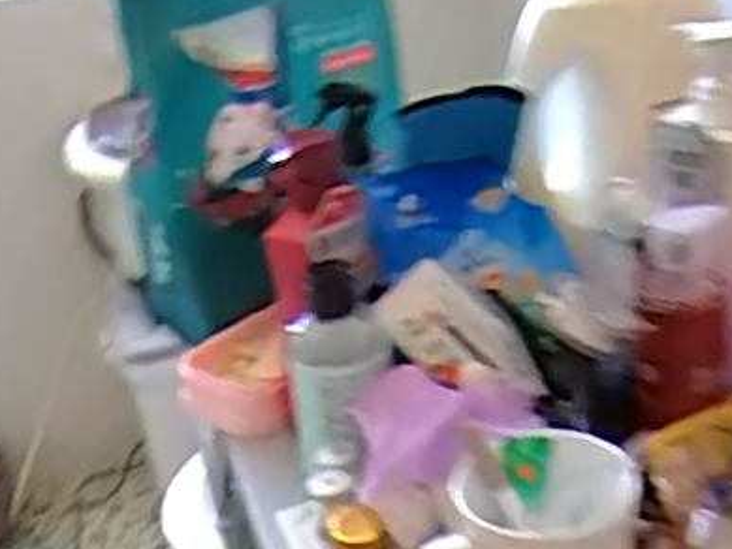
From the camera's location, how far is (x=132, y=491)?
2006mm

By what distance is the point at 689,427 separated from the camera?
24.90 inches

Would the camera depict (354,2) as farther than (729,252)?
Yes

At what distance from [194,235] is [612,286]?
0.989ft

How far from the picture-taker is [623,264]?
695mm

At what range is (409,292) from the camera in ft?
2.29

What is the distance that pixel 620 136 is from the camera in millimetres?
797

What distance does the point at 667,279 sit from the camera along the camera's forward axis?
2.037 feet

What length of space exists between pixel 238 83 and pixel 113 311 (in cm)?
98.1

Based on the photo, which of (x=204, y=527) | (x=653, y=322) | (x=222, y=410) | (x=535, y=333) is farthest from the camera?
(x=204, y=527)

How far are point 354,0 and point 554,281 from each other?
0.831 feet

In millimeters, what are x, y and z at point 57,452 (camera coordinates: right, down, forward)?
(-589, 339, 2232)

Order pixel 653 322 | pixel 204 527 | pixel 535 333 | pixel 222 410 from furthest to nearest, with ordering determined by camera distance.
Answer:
pixel 204 527 > pixel 222 410 > pixel 535 333 > pixel 653 322

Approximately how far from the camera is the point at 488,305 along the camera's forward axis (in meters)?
0.70

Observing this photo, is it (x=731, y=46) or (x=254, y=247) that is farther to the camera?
(x=254, y=247)

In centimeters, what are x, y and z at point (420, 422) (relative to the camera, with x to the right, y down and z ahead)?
(3.0, 8.1, 63.6)

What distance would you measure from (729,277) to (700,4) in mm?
217

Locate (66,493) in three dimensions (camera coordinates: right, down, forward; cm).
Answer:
(-53.9, 39.5, 210.7)

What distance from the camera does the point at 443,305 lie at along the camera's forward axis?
0.69 meters

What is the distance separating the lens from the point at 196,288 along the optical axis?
0.85 m

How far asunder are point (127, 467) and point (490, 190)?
1.41 meters

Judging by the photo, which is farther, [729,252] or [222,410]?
[222,410]

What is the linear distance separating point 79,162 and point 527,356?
118.2 cm
